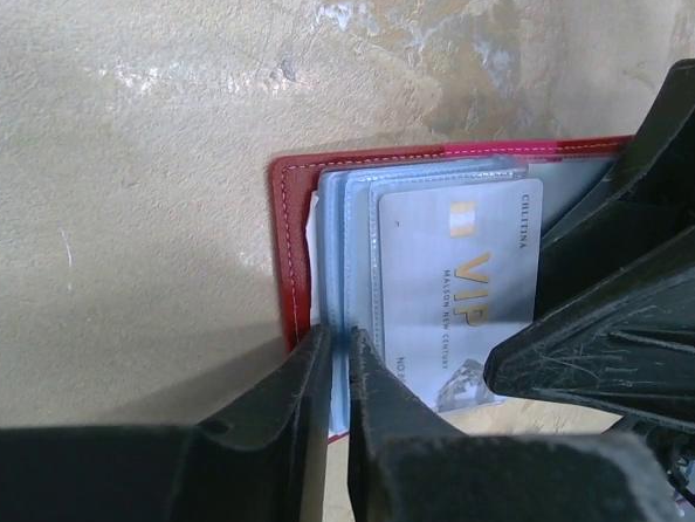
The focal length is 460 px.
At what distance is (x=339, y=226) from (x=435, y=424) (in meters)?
0.074

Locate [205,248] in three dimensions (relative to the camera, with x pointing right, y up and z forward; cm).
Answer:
(-3.9, 0.3, 12.7)

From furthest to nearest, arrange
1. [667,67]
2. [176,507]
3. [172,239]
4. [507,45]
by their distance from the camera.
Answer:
[667,67] → [507,45] → [172,239] → [176,507]

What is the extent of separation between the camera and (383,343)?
0.503 ft

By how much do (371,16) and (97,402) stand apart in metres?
0.134

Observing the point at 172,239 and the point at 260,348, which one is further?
the point at 260,348

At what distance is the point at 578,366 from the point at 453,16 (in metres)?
0.120

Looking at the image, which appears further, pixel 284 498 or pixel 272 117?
pixel 272 117

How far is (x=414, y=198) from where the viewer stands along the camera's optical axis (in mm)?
138

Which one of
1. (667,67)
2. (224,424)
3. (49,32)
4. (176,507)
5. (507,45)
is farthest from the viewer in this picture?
(667,67)

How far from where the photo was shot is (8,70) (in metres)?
0.096

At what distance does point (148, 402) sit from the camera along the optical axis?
129mm

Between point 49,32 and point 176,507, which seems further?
point 49,32

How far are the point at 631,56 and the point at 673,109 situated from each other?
0.301 ft

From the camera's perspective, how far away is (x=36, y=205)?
0.342ft

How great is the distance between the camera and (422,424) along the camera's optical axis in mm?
75

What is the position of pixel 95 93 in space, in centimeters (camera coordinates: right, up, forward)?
(-5.7, 3.8, 10.5)

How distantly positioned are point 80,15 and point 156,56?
0.053 ft

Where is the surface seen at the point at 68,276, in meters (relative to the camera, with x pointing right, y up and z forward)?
(-0.067, -0.004, 0.111)

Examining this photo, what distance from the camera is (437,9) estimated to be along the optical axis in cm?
14.9

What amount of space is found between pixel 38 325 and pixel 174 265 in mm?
34

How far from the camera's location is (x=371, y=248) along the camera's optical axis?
14.0 cm

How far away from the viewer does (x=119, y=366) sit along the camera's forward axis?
123 mm
